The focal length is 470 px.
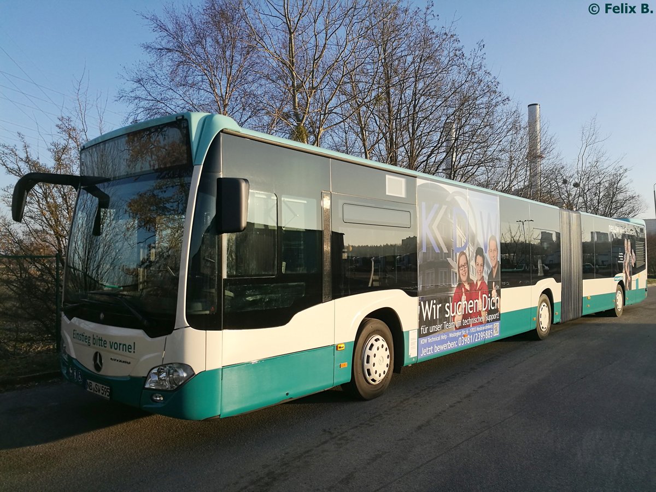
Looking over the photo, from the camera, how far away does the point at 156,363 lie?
3.99 meters

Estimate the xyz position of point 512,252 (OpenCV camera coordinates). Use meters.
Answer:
(3.56, 0.12, 9.01)

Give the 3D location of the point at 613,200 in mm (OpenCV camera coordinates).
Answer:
(20228, -3200, 33156)

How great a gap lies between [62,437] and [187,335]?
2.01m

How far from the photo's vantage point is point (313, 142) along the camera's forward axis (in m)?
15.1

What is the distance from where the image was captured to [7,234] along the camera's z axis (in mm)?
8922

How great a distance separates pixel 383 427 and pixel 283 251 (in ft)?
7.09

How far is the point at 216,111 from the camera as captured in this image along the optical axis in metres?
15.0

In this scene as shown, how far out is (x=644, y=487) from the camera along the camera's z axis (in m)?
3.64

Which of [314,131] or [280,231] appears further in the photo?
[314,131]

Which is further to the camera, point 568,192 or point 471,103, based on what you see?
point 568,192

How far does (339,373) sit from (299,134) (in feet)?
32.1

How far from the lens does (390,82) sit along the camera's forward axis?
15375 millimetres

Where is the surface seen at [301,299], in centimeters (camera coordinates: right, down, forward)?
(-28, 56, 485)

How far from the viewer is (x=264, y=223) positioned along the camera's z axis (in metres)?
4.52

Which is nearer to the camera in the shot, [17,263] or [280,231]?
[280,231]

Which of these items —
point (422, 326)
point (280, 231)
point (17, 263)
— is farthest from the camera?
point (17, 263)

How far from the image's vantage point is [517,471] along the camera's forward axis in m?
3.91

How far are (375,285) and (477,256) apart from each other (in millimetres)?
2871

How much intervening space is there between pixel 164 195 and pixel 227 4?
41.1 feet

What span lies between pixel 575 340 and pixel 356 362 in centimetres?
707

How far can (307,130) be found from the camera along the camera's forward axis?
48.9ft

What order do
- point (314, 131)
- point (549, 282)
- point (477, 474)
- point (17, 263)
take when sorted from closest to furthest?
point (477, 474) → point (17, 263) → point (549, 282) → point (314, 131)
